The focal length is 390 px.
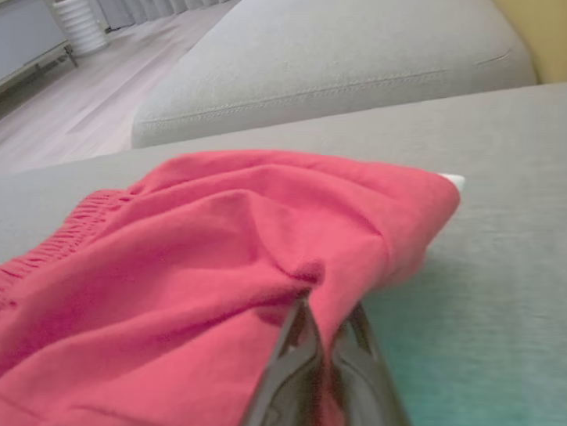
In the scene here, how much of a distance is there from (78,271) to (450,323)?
125mm

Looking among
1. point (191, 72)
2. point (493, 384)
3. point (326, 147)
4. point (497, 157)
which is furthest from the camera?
point (191, 72)

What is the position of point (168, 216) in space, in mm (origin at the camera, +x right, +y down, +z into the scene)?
(-36, 1, 126)

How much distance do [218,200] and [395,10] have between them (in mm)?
546

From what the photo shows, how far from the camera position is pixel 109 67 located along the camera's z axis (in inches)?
103.73

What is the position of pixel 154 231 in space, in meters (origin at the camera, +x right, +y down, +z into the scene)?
(-0.040, 0.006, 0.124)

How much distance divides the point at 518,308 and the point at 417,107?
0.200 m

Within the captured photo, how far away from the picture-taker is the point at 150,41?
3.008 meters

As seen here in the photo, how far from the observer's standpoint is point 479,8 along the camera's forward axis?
54.9cm

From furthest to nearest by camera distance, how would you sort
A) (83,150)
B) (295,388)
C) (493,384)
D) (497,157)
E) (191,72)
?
(83,150)
(191,72)
(497,157)
(493,384)
(295,388)

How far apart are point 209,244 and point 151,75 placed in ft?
7.546

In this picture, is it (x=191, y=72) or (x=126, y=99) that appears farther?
(x=126, y=99)

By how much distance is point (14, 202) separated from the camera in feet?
1.159

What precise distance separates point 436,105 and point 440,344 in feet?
0.695

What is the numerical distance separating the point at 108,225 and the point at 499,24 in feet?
1.802

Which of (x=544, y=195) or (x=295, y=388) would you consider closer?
(x=295, y=388)

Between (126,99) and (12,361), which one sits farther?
(126,99)

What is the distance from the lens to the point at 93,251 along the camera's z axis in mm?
123

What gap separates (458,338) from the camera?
0.126 metres

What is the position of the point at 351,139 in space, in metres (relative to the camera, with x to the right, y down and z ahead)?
(0.047, -0.049, 0.270)

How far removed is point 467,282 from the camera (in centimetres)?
14.3

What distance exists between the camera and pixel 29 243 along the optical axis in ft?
0.897

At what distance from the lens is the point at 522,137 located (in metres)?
0.216
